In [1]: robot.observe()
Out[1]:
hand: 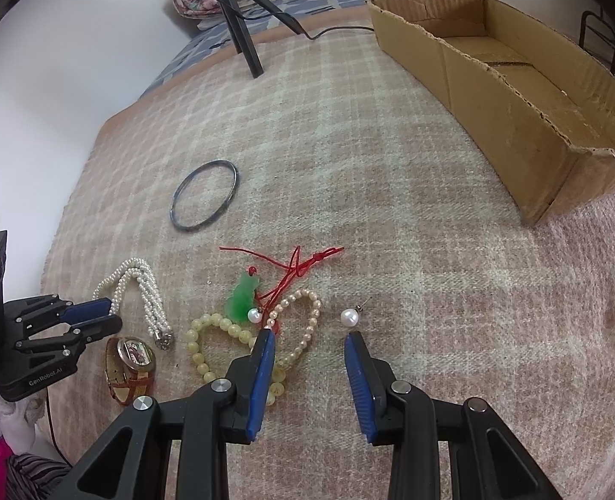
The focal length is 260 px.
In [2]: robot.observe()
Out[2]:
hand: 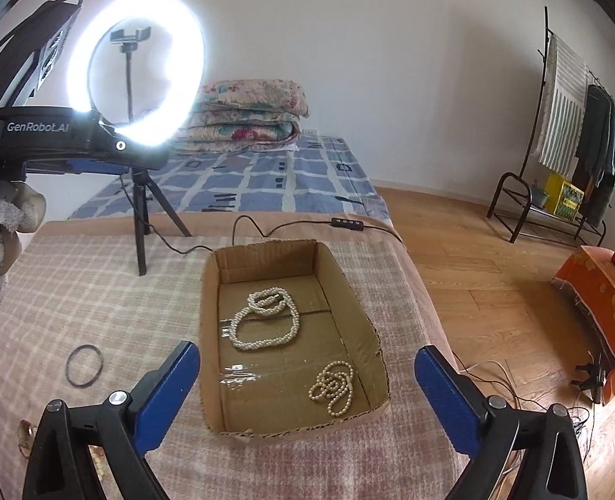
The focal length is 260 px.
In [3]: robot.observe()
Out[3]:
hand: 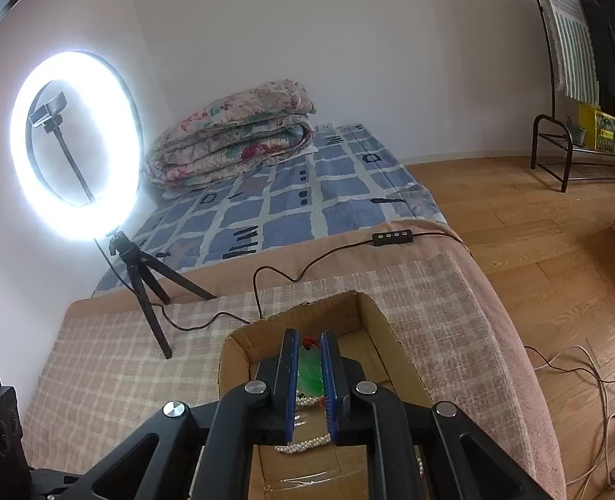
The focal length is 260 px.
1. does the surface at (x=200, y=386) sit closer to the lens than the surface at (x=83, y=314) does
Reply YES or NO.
YES
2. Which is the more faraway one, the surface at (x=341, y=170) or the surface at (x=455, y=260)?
the surface at (x=341, y=170)
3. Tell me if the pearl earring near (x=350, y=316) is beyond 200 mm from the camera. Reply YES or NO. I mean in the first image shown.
NO
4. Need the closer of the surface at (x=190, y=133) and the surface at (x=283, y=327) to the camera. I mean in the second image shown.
the surface at (x=283, y=327)
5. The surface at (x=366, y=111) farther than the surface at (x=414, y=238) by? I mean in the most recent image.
873 mm
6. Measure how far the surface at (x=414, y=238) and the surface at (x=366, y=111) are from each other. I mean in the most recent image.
1161 mm
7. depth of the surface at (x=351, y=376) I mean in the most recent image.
82 mm
